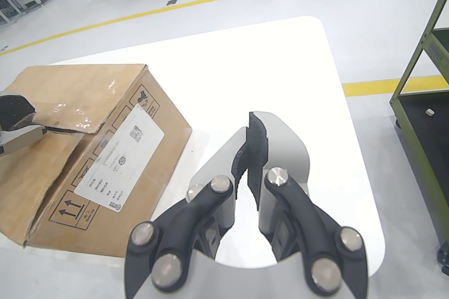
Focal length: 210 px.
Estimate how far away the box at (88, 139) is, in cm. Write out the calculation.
True span ~ 23.8 cm
Opposite edges: (52, 248), (114, 64)
Apparent span = sqrt((114 - 52)**2 + (248 - 64)**2) = 194 px
Distance = focal length * true span / apparent span = 210 * 23.8 / 194 = 25.8 cm
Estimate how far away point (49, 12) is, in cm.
321.7
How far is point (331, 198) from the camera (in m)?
0.30
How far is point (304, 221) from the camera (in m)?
0.07
